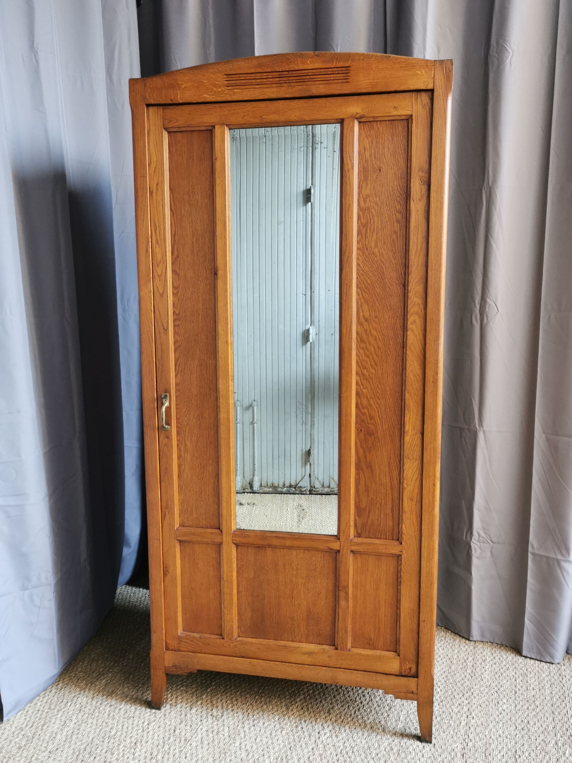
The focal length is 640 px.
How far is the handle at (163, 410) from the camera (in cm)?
190.8
